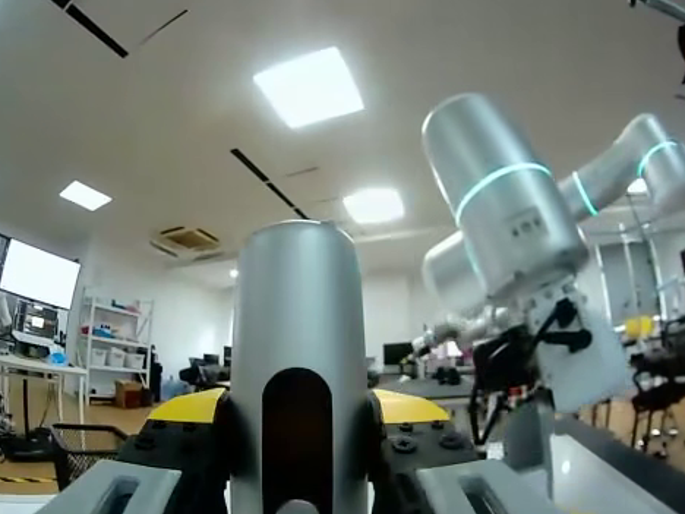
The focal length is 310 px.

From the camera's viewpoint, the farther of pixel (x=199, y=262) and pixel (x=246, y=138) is pixel (x=199, y=262).
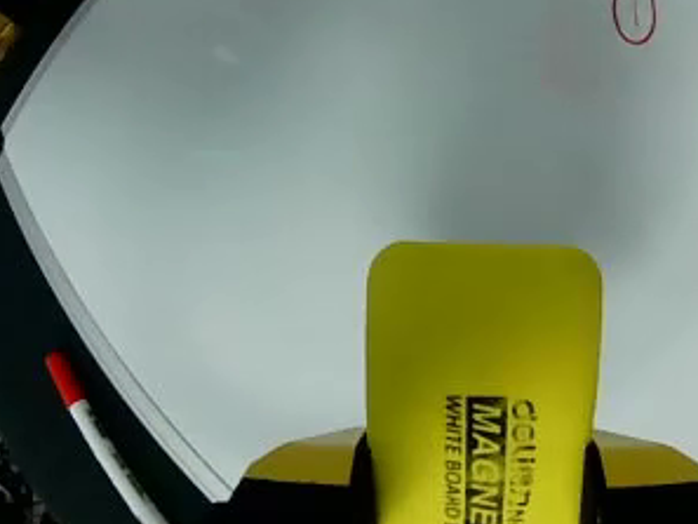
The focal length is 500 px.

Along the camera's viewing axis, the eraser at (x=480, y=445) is 0.09 m out.
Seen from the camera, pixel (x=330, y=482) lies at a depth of 0.08 m.
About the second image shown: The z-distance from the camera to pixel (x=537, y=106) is 0.21 m.
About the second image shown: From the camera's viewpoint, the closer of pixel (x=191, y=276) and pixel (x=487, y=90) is pixel (x=487, y=90).
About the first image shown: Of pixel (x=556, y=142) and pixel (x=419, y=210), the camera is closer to pixel (x=556, y=142).
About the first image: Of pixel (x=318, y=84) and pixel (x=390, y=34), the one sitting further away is pixel (x=318, y=84).
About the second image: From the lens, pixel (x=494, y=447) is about 0.09 m away.
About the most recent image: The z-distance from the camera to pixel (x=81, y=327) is 0.29 m.
